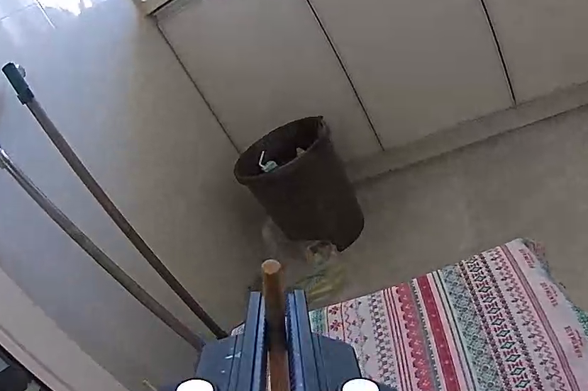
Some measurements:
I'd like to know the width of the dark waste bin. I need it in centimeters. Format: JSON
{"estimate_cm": 21.9}

